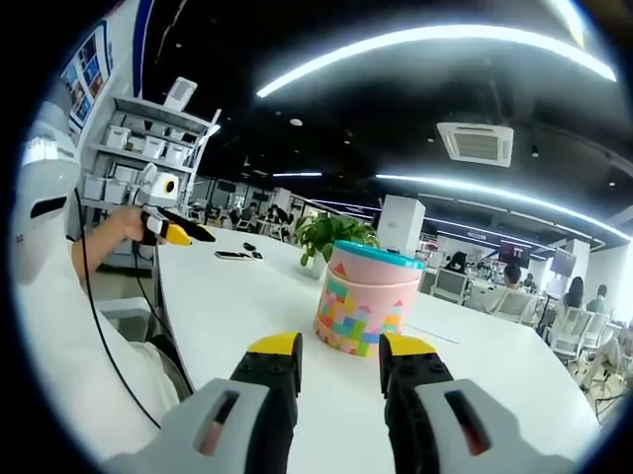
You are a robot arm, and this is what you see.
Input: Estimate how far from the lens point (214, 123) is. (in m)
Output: 1.73
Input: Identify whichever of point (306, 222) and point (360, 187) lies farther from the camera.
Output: point (360, 187)
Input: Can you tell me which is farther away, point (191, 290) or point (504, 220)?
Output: point (504, 220)
